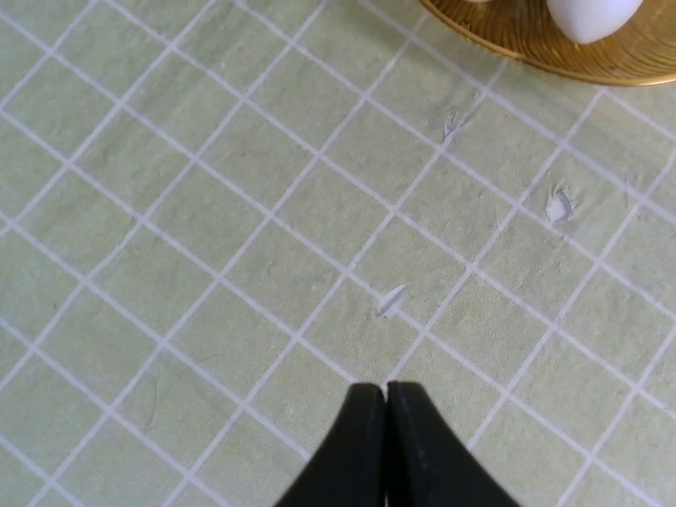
Prompt: What's the depth to pixel (121, 101)?
Response: About 0.335 m.

Prompt: Camera distance of pixel (637, 321)?
Response: Pixel (637, 321) sits about 0.307 m away.

Prompt: Report the depth value at pixel (67, 190).
Response: About 0.326 m from the camera.

Prompt: how far away is pixel (637, 321) from pixel (436, 403)
Response: Around 0.107 m, point to point.

Prompt: Camera-to-pixel (436, 403) range?
Response: Maybe 0.301 m.

Prompt: distance pixel (121, 101) and pixel (67, 190)
Response: The distance is about 0.053 m.

